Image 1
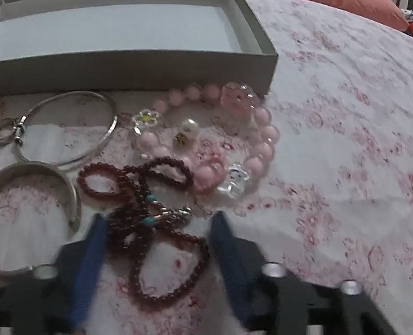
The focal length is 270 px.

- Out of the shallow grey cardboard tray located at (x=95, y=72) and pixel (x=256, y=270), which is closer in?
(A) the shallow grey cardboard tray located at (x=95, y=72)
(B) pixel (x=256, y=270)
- B
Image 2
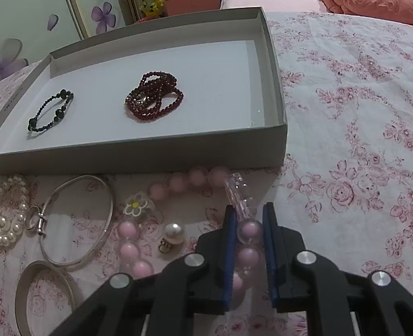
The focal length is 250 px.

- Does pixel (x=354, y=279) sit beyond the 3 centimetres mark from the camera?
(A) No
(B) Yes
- B
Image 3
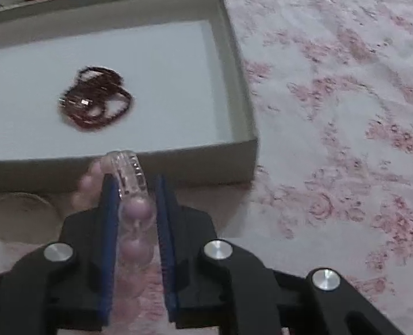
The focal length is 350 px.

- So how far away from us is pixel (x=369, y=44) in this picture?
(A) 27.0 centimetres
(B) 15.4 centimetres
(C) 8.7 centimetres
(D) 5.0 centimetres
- A
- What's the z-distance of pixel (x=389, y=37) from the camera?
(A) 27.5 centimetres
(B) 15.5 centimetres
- A
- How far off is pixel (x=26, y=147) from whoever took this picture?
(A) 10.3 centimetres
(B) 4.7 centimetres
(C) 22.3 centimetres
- C
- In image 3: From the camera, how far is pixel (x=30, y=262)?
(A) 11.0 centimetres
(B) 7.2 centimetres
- B
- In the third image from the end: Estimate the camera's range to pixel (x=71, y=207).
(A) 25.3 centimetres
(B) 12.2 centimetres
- B
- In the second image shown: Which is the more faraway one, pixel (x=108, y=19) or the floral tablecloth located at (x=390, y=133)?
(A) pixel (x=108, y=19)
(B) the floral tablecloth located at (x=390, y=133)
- A
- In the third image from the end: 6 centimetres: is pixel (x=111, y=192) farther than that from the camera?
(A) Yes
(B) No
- A
